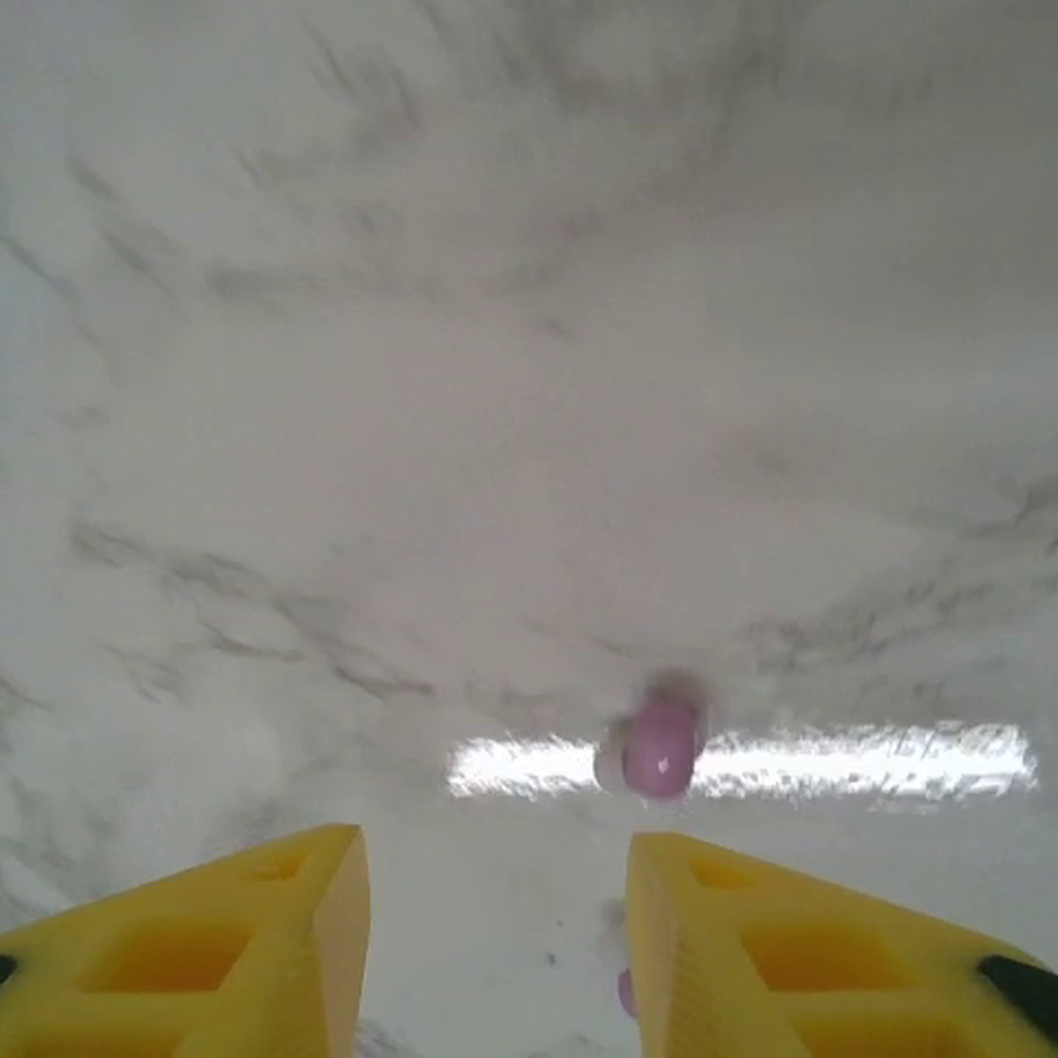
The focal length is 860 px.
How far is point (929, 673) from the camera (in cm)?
16.9
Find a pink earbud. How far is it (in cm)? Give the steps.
Location: (653, 750)
Edge pixels: (648, 797), (673, 698)
Size in the image = √((673 − 648)² + (797 − 698)²) = 102 px
Physical size ≈ 2.2 cm
Depth = focal length × physical size ÷ size in the image = 860 × 2.2 ÷ 102 = 18.5 cm
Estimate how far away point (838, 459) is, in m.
0.166
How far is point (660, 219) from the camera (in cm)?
16.8
